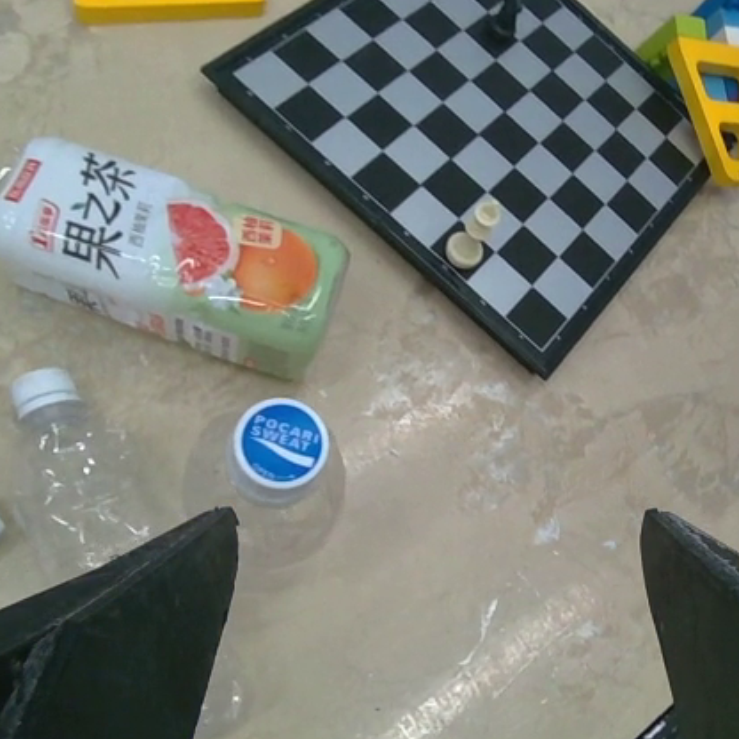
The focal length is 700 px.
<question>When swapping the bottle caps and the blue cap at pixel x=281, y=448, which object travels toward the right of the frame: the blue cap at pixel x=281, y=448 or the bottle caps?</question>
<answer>the bottle caps</answer>
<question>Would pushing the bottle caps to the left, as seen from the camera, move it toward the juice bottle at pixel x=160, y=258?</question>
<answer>no</answer>
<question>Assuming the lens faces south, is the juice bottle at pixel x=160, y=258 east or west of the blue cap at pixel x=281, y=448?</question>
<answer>east</answer>
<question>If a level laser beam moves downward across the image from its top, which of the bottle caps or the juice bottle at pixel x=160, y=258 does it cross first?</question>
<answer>the juice bottle</answer>
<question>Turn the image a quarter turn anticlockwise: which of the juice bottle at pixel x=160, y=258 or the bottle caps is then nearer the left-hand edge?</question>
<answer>the juice bottle</answer>
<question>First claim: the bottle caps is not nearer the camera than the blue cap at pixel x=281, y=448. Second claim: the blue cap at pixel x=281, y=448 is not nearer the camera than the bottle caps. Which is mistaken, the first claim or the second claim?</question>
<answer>the second claim</answer>
